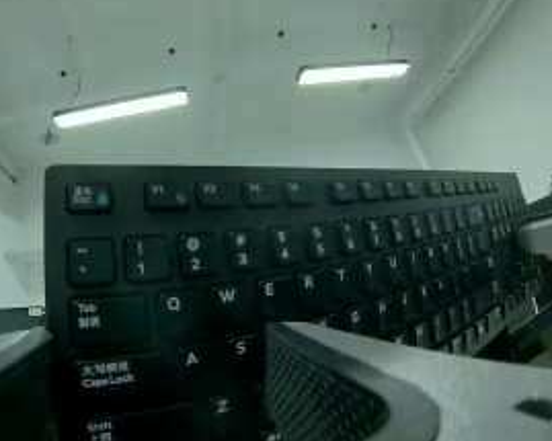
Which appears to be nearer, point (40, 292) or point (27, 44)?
point (27, 44)

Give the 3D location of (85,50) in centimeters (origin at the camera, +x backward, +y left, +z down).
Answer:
(-210.0, 159.2, -151.4)

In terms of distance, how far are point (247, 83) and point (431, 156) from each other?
261.3cm

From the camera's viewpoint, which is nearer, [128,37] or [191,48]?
[128,37]

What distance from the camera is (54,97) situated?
7.550 feet

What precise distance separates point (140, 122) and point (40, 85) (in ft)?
3.99

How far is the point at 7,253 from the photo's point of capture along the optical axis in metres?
2.60

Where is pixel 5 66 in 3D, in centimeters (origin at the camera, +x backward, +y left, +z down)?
(-183.2, 233.7, -138.2)

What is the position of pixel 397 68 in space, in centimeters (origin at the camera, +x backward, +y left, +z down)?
(-286.8, -122.7, -138.8)

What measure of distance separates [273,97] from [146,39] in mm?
1600

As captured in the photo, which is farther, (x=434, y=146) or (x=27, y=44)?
(x=434, y=146)

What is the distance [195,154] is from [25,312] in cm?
354.9

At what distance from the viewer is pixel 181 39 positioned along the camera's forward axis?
8.038 feet

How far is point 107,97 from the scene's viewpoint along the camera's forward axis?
254.3cm

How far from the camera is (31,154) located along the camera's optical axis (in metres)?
3.00

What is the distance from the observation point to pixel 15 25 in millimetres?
1575

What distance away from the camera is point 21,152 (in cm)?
289.6

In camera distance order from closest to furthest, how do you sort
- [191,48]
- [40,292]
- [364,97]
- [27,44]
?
[27,44] < [191,48] < [40,292] < [364,97]

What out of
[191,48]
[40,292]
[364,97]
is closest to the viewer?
[191,48]

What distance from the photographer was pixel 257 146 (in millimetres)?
3848

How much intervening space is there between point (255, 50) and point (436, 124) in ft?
8.38

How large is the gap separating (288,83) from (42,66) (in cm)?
256.6

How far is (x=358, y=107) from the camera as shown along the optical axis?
4.08 metres
